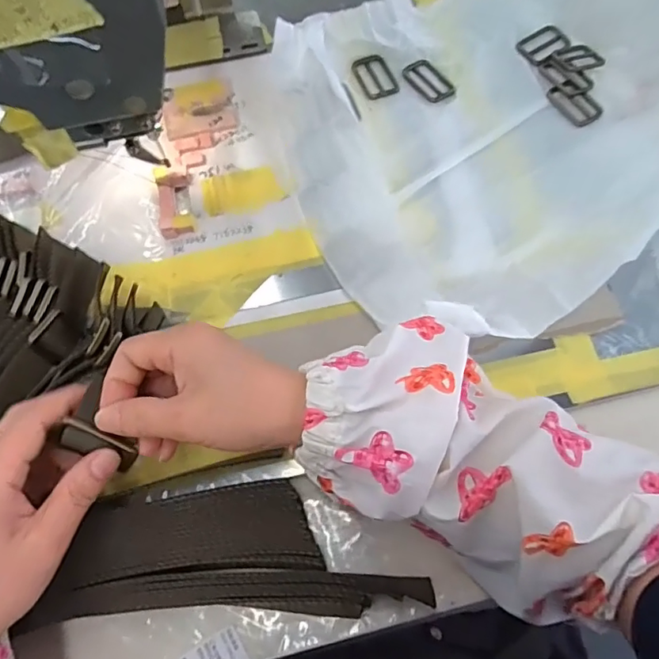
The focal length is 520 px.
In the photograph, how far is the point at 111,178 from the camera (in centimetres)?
40.7

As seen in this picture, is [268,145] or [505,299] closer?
[505,299]

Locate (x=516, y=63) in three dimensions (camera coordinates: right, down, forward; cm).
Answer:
(15.8, -22.5, 43.8)

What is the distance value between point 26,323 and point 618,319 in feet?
1.271

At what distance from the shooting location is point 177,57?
449 millimetres

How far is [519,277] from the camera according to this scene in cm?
35.9

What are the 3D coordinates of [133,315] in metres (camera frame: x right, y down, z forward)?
(-0.130, -0.009, 0.343)

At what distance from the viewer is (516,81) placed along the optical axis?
0.432 meters

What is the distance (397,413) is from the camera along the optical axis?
0.806ft

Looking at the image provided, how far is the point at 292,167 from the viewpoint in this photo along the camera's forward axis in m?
0.404

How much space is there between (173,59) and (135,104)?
19.6cm

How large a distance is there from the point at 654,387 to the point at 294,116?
330 mm

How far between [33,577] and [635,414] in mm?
357

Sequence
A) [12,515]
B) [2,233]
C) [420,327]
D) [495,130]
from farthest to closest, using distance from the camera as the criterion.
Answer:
[495,130] → [2,233] → [420,327] → [12,515]

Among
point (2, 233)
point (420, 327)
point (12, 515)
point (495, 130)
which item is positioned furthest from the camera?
point (495, 130)

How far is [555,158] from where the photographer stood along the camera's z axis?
0.398 metres

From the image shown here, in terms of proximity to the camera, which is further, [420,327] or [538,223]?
[538,223]

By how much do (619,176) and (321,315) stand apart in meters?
0.241

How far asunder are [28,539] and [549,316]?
326 millimetres

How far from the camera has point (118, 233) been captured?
0.397m

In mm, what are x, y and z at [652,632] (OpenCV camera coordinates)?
(139, 130, 223)

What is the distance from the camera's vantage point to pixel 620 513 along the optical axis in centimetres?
23.3
